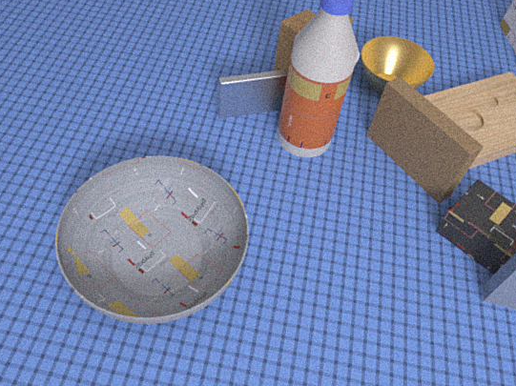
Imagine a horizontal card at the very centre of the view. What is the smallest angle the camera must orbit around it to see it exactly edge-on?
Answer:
Around 54°
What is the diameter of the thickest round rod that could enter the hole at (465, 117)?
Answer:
Around 0.045 m
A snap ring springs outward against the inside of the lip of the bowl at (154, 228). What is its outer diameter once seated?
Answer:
Around 0.169 m
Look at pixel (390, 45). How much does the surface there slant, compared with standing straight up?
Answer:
Around 23°
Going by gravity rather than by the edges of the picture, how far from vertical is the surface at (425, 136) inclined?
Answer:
Around 0°
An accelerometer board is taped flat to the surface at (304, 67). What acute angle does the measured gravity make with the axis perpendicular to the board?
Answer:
Around 90°
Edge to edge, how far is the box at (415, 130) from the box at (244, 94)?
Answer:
Around 0.107 m
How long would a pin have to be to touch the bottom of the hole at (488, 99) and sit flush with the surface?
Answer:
Around 0.004 m
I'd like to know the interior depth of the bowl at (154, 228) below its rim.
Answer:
Around 0.048 m
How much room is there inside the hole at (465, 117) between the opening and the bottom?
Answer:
Around 0.006 m
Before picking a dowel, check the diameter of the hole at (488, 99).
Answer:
Around 0.027 m
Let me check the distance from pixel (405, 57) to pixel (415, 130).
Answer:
Around 0.175 m
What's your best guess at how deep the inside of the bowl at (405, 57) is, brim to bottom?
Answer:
Around 0.043 m
